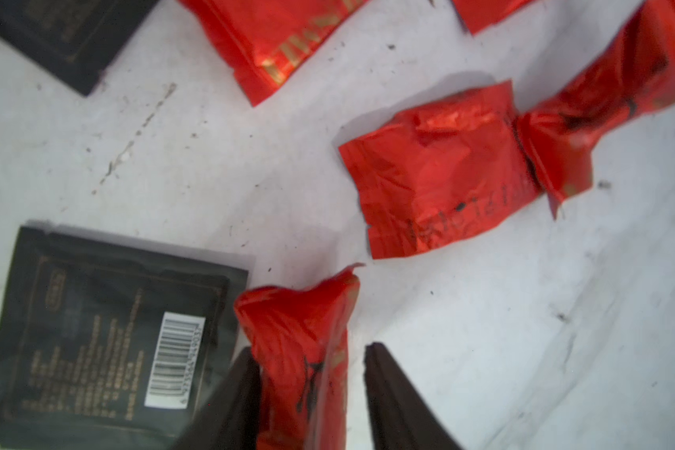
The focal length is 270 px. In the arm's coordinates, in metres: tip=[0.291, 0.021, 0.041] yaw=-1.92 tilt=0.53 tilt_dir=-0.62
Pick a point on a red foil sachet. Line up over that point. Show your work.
Red foil sachet: pixel (298, 316)
Where the gripper would land: (313, 358)
Error right in the image ≈ -0.007 m
Error up in the image ≈ 0.020 m
Image right, in the arm's axes = (cos(yaw), sin(yaw)) = (cos(-1.92), sin(-1.92)) = (-0.342, -0.940)
Image up, in the arm's axes = (-sin(yaw), cos(yaw)) = (0.940, -0.342)
Move = error right * image right + error up * image up = -0.007 * (-0.342, -0.940) + 0.020 * (0.940, -0.342) = (0.021, 0.000) m
Target = tip + move = (0.291, 0.021) + (0.021, 0.000) = (0.312, 0.021) m
Distance to move = sqrt(0.021^2 + 0.000^2) = 0.021 m
Already lined up (within 0.02 m)? 0.021 >= 0.02, so no
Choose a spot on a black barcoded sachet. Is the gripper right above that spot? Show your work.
Black barcoded sachet: pixel (100, 337)
Where the gripper would land: (313, 358)
Error right in the image ≈ -0.083 m
Error up in the image ≈ 0.002 m
Image right, in the arm's axes = (cos(yaw), sin(yaw)) = (cos(-1.92), sin(-1.92)) = (-0.342, -0.940)
Image up, in the arm's axes = (-sin(yaw), cos(yaw)) = (0.940, -0.342)
Move = error right * image right + error up * image up = -0.083 * (-0.342, -0.940) + 0.002 * (0.940, -0.342) = (0.030, 0.077) m
Target = tip + move = (0.291, 0.021) + (0.030, 0.077) = (0.321, 0.098) m
Distance to move = sqrt(0.030^2 + 0.077^2) = 0.083 m
Lined up (within 0.02 m)? 0.083 >= 0.02, so no
